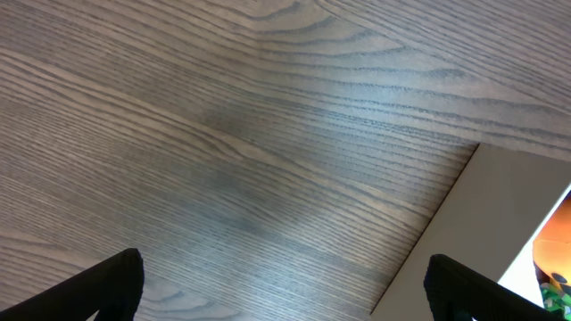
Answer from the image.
1. I need to line up with the orange toy. How far sideways?
Options: 0.194 m right | 0.194 m left
0.194 m right
2. The orange toy: still ahead of the fingertips after they advance 0.12 m in the direction they face?
Options: No | Yes
No
